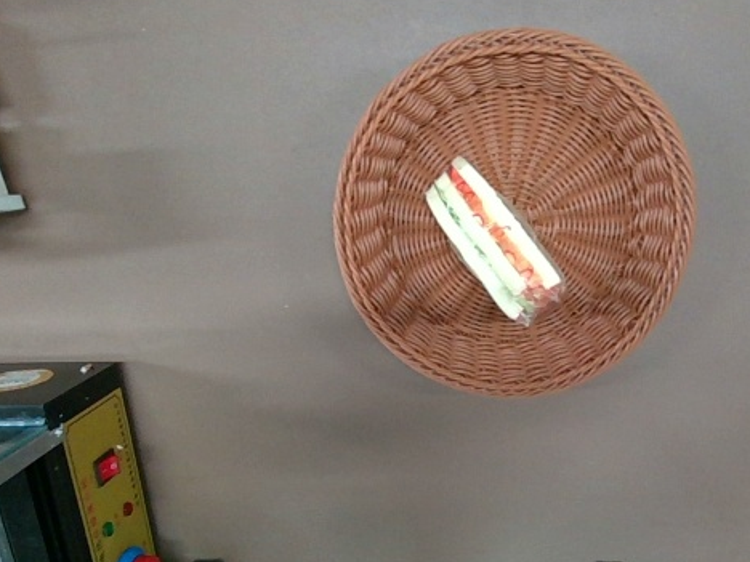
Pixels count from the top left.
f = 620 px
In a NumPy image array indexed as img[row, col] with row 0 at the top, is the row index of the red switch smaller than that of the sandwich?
no

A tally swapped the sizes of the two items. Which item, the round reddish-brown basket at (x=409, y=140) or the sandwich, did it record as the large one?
the sandwich

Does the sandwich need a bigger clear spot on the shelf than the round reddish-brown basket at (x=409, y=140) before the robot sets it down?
no

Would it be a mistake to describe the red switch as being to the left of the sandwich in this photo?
no

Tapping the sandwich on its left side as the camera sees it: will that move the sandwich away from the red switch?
yes

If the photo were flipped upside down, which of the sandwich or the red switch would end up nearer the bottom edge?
the sandwich

